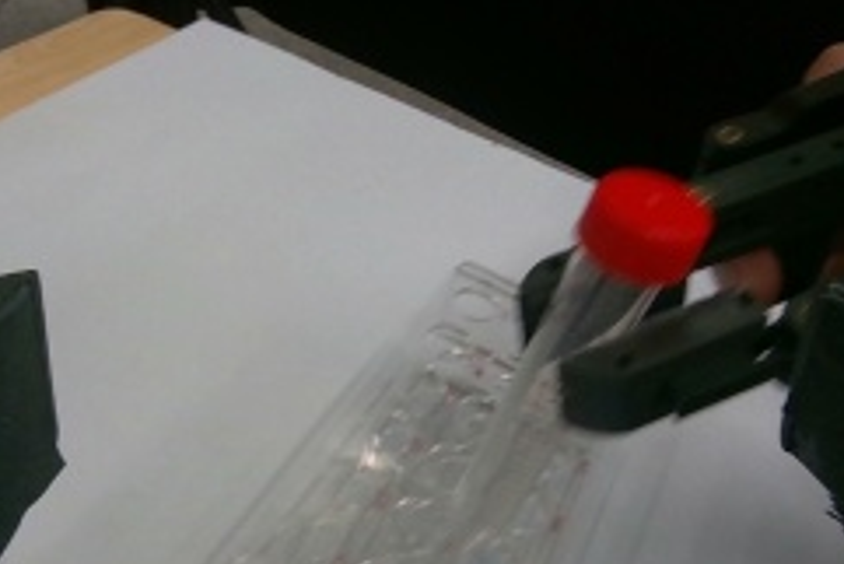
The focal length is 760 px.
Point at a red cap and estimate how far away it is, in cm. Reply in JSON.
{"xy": [649, 218], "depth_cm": 13.1}
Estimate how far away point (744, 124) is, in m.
0.184
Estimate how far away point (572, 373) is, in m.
0.145
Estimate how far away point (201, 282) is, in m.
0.386
